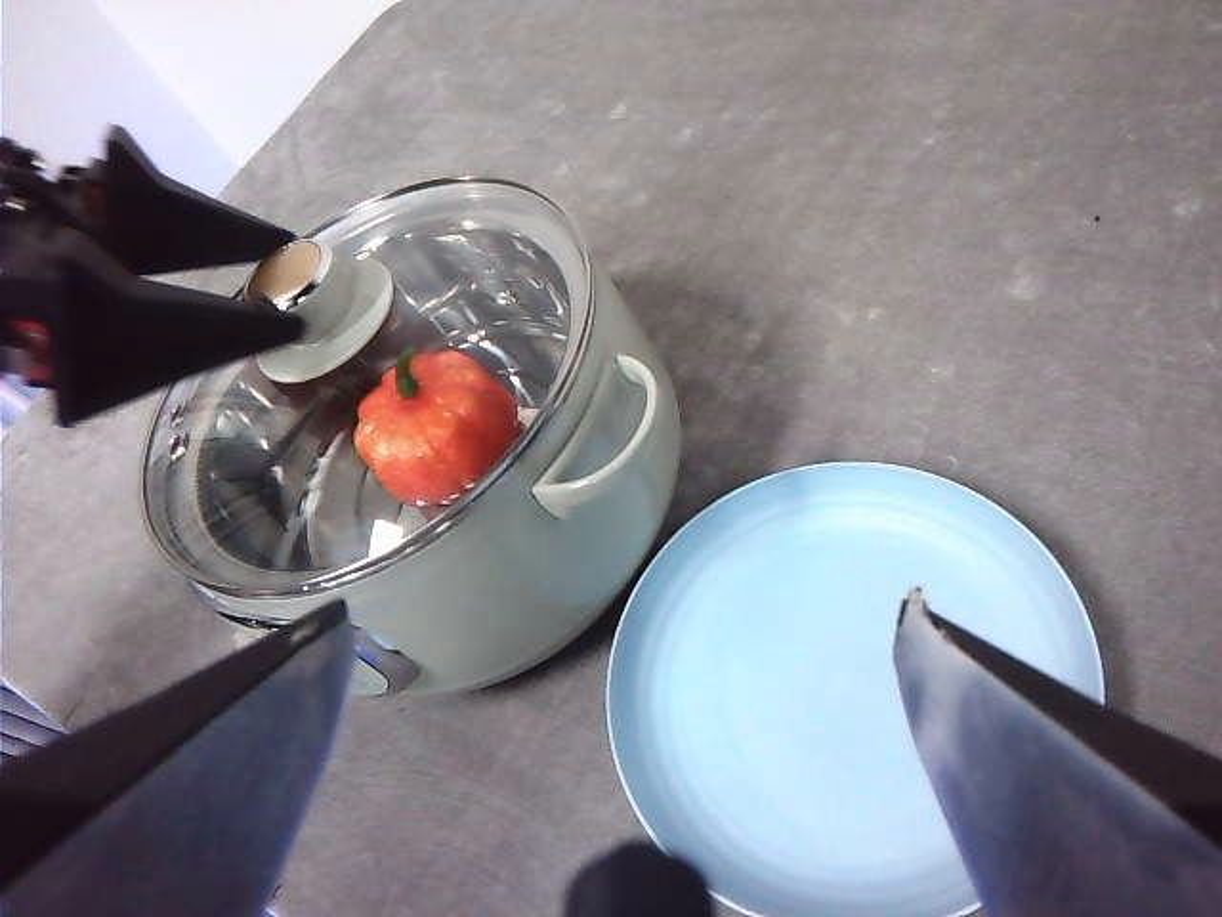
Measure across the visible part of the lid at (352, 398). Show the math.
True size ≈ 23.0 cm
Opposite edges: (187, 573), (543, 198)
Size in pixels = √((543 - 187)² + (573 - 198)²) = 517 px
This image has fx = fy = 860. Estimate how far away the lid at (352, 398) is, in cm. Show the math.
Depth = focal length · true size / size in pixels = 860 · 23.0 / 517 = 38.3 cm
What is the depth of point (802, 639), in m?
0.39
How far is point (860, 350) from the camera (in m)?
0.46
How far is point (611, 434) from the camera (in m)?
0.36
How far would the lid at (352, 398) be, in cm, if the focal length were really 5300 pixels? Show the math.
Depth = focal length · true size / size in pixels = 5300 · 23.0 / 517 = 235.8 cm
